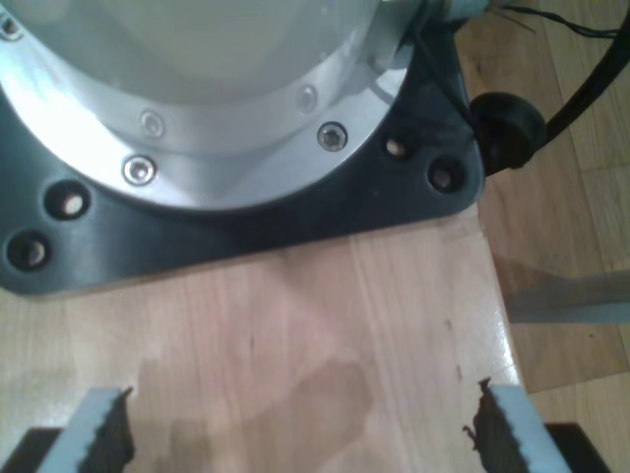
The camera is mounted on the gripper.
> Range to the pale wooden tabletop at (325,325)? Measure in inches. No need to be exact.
7 in
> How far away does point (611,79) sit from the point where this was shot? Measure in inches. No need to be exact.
11 in
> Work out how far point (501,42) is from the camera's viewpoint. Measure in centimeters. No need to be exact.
102 cm
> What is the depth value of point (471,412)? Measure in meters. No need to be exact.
0.18 m
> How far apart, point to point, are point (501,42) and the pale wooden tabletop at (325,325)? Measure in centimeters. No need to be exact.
97 cm
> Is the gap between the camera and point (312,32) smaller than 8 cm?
no
